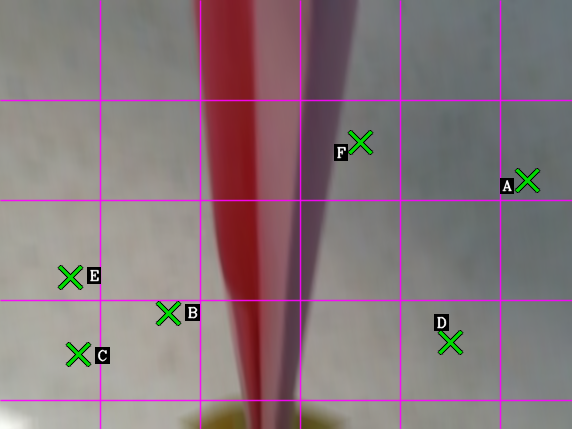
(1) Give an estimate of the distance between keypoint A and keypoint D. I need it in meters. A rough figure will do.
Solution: Approximately 0.09 m.
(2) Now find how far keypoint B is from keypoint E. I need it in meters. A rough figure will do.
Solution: I get 0.05 m.
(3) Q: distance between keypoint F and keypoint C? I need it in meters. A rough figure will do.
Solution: Looks like 0.16 m.
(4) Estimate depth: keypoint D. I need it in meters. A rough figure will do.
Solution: Looks like 0.25 m.
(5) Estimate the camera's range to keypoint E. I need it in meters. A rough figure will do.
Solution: Its depth is about 0.23 m.
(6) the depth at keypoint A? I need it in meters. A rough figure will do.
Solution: Estimated at 0.26 m.
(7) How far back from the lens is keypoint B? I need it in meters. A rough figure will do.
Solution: It's roughly 0.23 m from the lens.
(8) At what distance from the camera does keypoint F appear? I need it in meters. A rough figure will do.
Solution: I'd say 0.25 m.
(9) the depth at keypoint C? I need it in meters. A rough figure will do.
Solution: Roughly 0.23 m.
